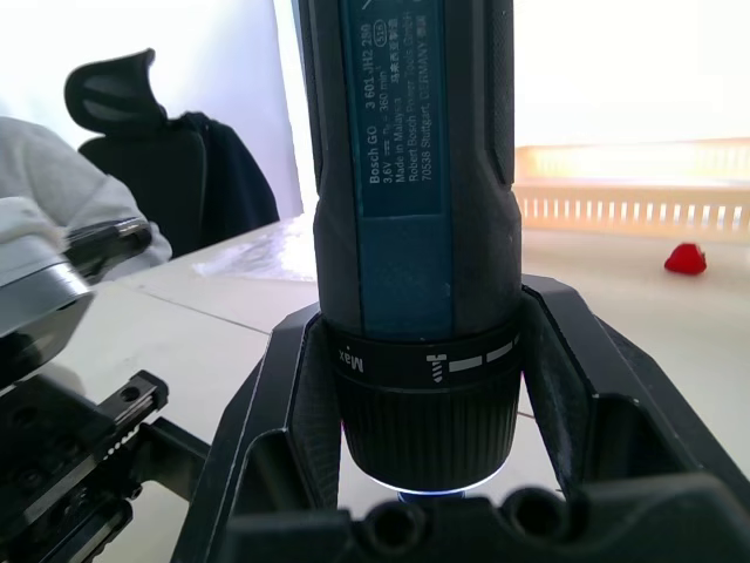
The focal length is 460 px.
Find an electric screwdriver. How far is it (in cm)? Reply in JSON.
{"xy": [410, 76], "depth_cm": 6.5}
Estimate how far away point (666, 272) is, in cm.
40.7
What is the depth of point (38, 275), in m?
0.10
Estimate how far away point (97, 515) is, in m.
0.13
